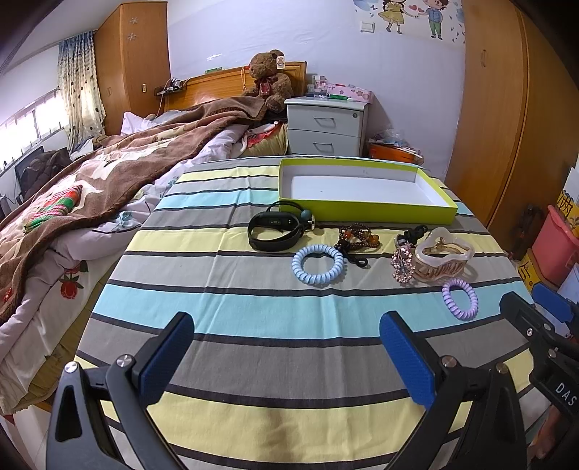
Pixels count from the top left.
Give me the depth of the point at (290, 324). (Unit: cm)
18.2
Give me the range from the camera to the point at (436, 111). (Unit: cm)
97.6
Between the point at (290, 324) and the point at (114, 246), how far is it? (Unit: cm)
48.9
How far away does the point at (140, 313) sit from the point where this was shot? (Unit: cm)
18.5
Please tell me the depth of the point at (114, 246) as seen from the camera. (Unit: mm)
423
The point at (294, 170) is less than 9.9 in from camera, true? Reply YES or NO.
NO
